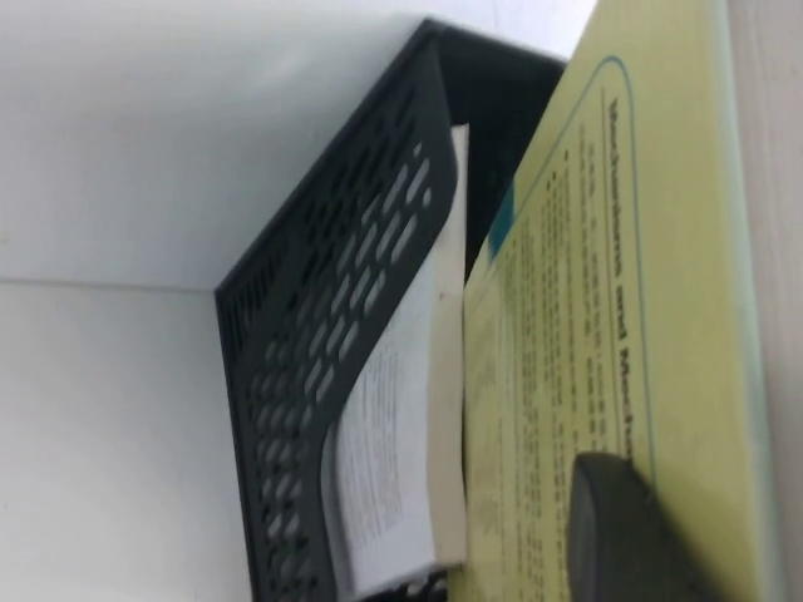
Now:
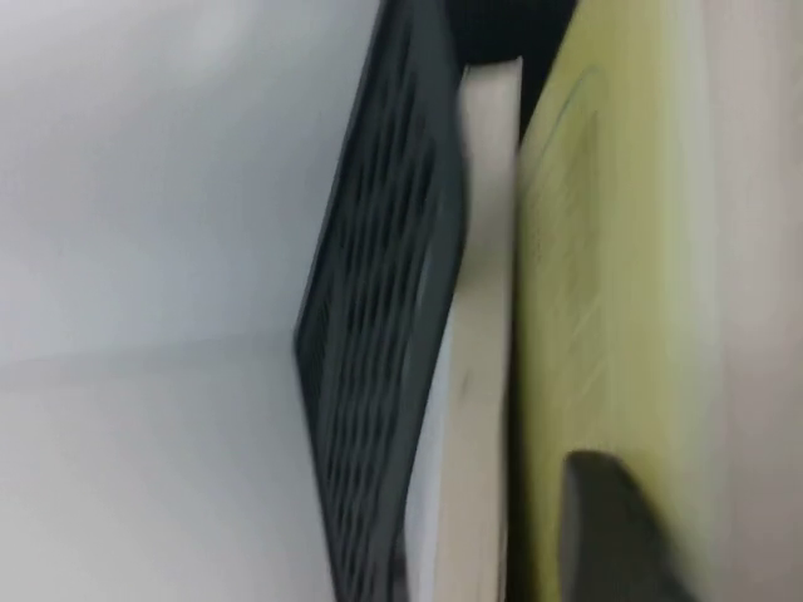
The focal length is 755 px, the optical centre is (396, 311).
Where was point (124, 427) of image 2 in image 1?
[64, 346]
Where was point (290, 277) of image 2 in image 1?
[234, 241]
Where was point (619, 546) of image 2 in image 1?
on the gripper
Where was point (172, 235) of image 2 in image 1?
[166, 190]
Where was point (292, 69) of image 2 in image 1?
[309, 91]
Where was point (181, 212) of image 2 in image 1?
[183, 174]
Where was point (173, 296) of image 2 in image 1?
[139, 241]
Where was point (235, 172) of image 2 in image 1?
[237, 152]
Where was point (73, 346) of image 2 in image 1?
[33, 271]
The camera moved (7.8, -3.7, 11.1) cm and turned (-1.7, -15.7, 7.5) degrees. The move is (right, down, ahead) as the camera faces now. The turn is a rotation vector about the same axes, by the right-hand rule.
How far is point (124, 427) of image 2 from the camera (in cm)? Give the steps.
Match in image 1: (64, 346)
Lens distortion: small
With the camera's turn undone = (64, 346) rotated by (1.7, 15.7, -7.5) degrees = (294, 349)
Parallax in x = 294 - 124 = 170 px
Pixels from centre = 294 - 396 = -102 px
Depth = (focal length * move right - pixels from centre * move ahead) / parallax = (755 * 7.8 - (-102) * 11.1) / 170 = (5889 - (-1132.2)) / 170 = 7021.2 / 170 = 41.3 cm
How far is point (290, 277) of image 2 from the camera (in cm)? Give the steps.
Match in image 1: (234, 241)
Lens distortion: small
With the camera's turn undone = (234, 241) rotated by (1.7, 15.7, -7.5) degrees = (434, 228)
Parallax in x = 434 - 290 = 144 px
Pixels from centre = 434 - 396 = 38 px
Depth = (focal length * move right - pixels from centre * move ahead) / parallax = (755 * 7.8 - 38 * 11.1) / 144 = (5889 - 421.8) / 144 = 5467.2 / 144 = 38.0 cm
